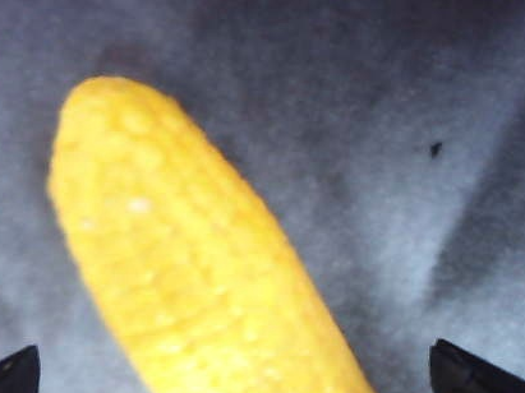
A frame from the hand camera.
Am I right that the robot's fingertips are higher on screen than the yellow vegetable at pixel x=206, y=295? no
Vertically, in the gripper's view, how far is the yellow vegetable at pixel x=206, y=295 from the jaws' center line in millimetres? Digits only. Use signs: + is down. -27
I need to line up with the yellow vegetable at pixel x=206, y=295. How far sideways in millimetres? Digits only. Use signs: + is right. -5
